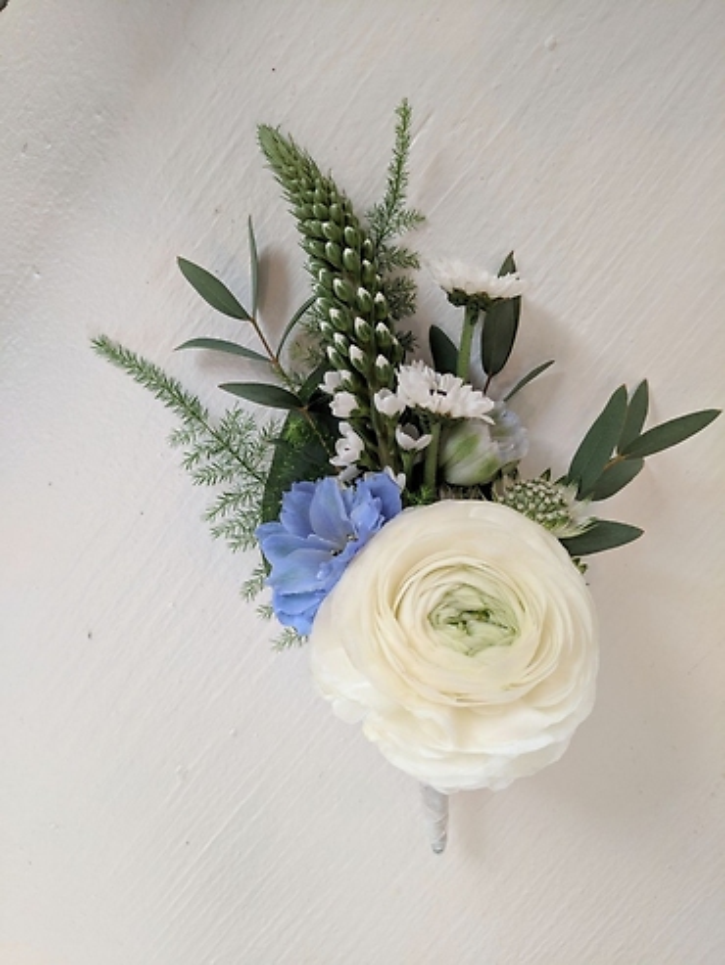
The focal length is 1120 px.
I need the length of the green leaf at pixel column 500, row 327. around 0.023 metres
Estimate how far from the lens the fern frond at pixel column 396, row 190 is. around 0.201 metres
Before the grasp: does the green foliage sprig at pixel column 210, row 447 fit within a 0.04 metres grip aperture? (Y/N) Y
